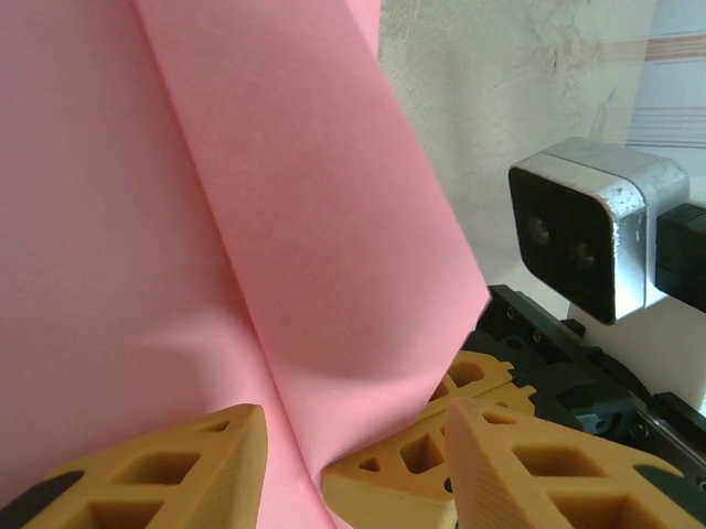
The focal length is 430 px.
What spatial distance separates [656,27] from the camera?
523mm

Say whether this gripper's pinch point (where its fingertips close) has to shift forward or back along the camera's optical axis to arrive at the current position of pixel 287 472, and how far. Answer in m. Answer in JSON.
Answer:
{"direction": "forward", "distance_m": 0.033}

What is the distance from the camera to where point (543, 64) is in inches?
9.03

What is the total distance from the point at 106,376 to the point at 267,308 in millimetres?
33

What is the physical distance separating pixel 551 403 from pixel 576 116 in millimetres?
265

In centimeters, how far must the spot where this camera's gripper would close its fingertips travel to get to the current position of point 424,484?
3.3

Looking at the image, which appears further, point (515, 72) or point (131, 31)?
point (515, 72)

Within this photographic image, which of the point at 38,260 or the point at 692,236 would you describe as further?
the point at 692,236

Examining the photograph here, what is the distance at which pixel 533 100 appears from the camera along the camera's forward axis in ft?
0.75

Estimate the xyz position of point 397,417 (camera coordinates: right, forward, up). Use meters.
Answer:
(0.014, 0.118, -0.043)

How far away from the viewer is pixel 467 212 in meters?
0.19

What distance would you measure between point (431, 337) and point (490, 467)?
0.04m

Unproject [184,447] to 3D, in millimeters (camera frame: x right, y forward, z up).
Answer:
(-28, 72, -31)

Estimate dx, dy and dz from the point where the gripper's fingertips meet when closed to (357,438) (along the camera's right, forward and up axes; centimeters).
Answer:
(0.2, 2.5, -1.5)

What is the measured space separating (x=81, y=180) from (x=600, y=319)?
12.6 cm

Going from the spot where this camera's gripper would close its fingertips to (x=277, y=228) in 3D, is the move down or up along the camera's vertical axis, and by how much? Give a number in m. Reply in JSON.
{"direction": "up", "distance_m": 0.041}

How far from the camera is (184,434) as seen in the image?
0.08 meters

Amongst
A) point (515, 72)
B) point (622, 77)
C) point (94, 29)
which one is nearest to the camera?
point (94, 29)

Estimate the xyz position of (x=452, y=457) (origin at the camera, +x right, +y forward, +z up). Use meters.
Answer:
(0.022, 0.089, -0.041)

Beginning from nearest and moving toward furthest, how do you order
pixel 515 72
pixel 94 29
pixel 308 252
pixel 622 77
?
pixel 94 29, pixel 308 252, pixel 515 72, pixel 622 77

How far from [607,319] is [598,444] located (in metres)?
0.06

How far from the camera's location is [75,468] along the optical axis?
6.6 centimetres

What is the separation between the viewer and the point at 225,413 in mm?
84

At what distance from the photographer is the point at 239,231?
8.7 cm

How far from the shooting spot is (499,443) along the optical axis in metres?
0.07

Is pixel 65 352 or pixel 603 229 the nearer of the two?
pixel 65 352
